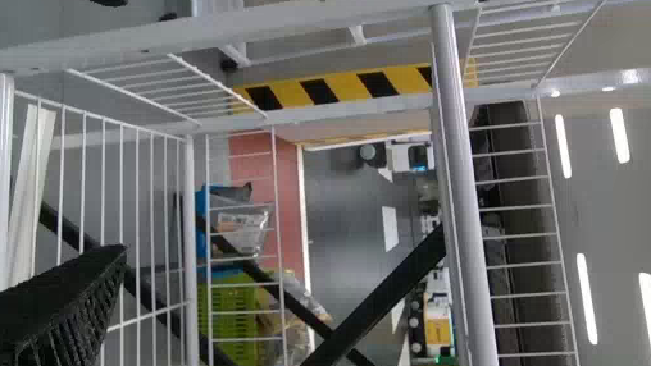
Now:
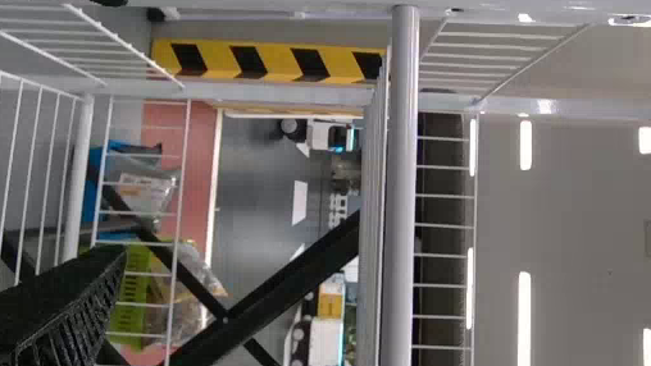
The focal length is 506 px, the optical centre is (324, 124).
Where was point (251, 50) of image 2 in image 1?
[320, 82]
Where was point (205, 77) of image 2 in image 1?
[281, 110]
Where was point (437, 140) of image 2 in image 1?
[503, 128]
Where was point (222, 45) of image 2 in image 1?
[292, 82]
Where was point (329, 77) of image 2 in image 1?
[398, 94]
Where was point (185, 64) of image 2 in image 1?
[261, 103]
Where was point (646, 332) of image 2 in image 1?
out of view
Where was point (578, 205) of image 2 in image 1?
out of view
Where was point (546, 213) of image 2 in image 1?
[624, 181]
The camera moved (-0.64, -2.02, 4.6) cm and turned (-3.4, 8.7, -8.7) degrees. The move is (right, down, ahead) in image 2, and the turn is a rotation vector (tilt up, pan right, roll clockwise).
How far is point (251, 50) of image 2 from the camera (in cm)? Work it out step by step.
In image 1: (320, 82)
Lens distortion: small
Corrected for the turn = (320, 82) rotated by (3.4, -8.7, 8.7) degrees = (251, 45)
Shift in y = 45 − 50 = -5 px, too small to triangulate
Depth by eye ≈ 151.3 cm
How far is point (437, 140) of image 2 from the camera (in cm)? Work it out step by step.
In image 1: (503, 128)
Lens distortion: small
Corrected for the turn = (503, 128) rotated by (3.4, -8.7, 8.7) degrees = (420, 119)
Shift in y = 119 − 140 = -21 px
Pixels from centre = 119 − 124 = -5 px
Depth = (focal length × move down − pixels from centre × move ahead) / shift = (506 × (-2.02) − (-5) × 4.6) / (-21) = (-1022.12 − (-23)) / (-21) = -999.12 / (-21) = 47.6 cm
